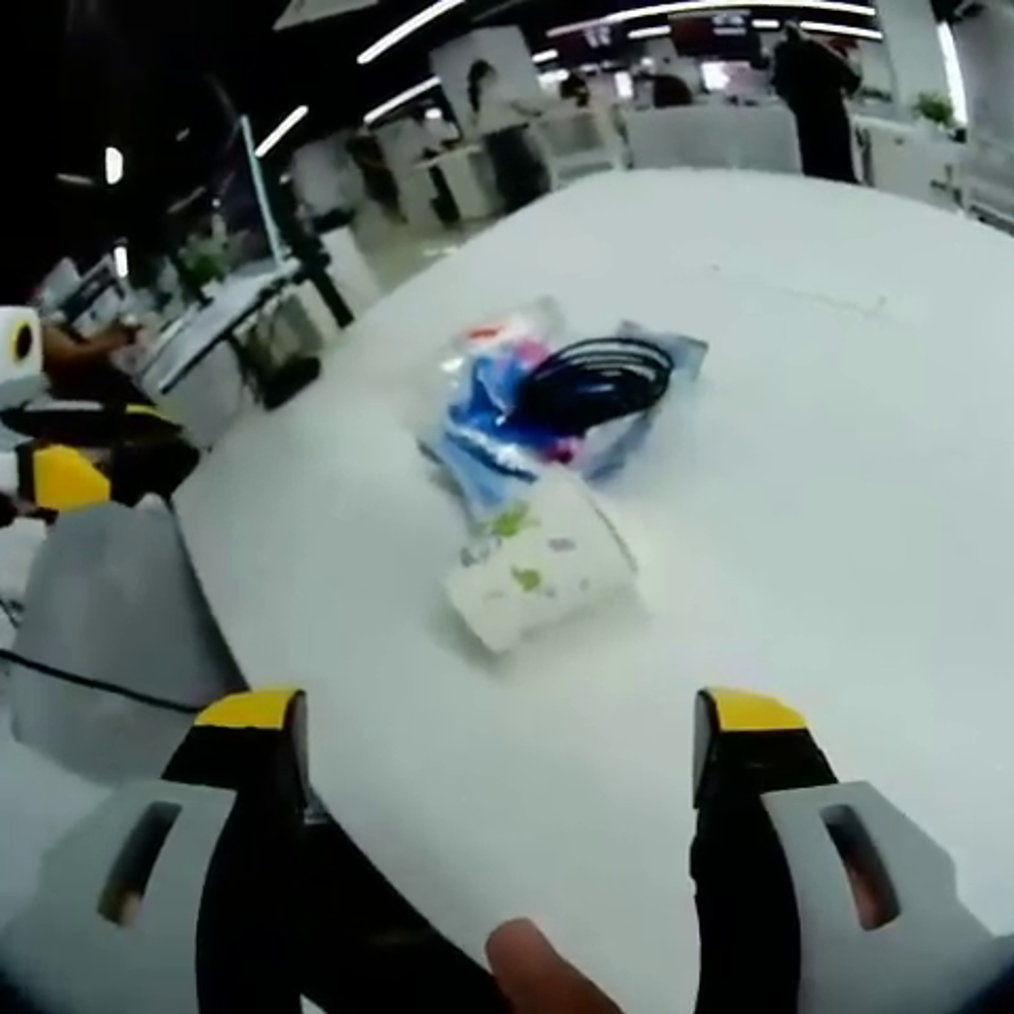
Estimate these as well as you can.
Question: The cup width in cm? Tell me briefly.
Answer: Approximately 8.1 cm.

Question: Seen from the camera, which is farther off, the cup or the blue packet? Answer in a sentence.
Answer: It would be the blue packet.

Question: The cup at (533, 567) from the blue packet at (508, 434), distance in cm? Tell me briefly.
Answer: About 13.9 cm, straight-line.

